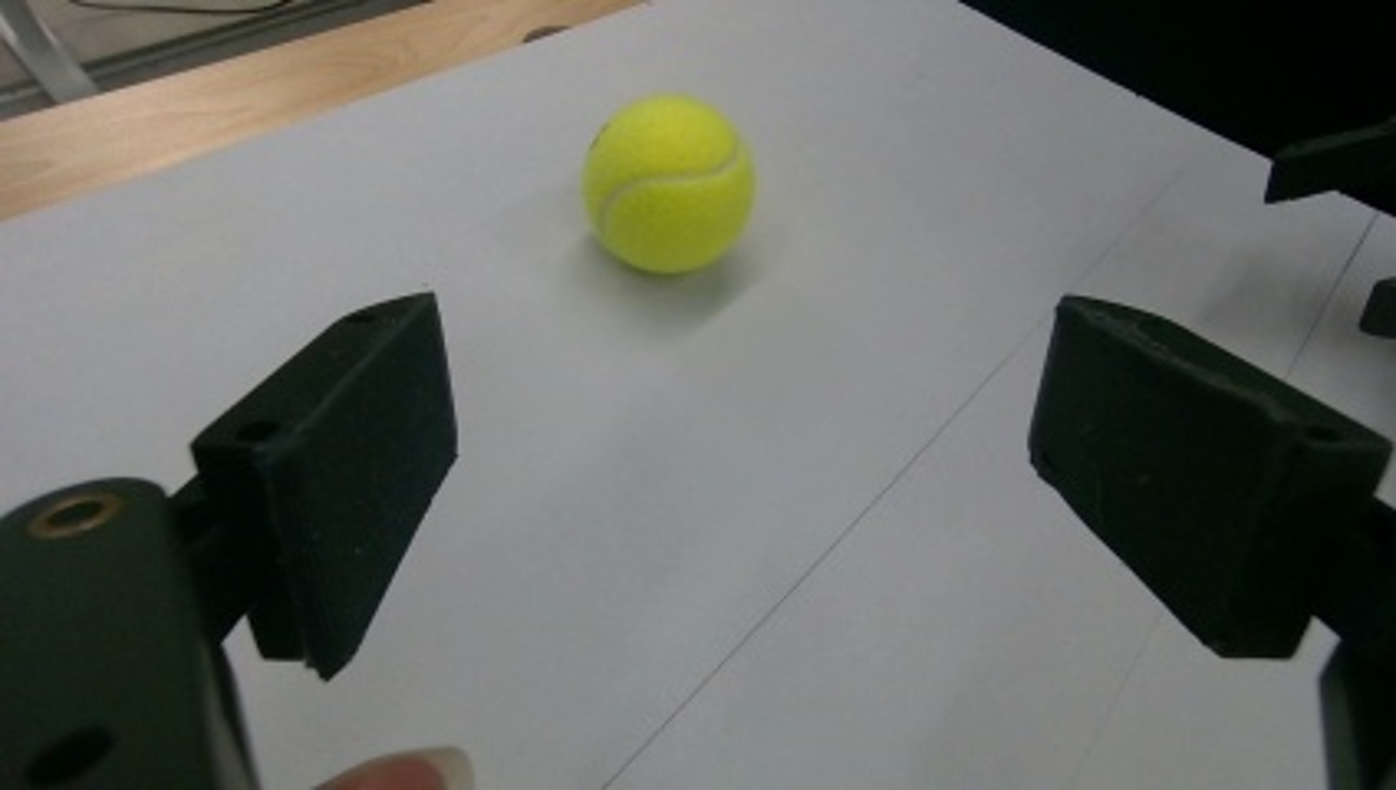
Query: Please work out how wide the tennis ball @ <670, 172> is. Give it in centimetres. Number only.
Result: 6.2
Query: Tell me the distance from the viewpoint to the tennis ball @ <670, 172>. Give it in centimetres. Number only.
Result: 24.9
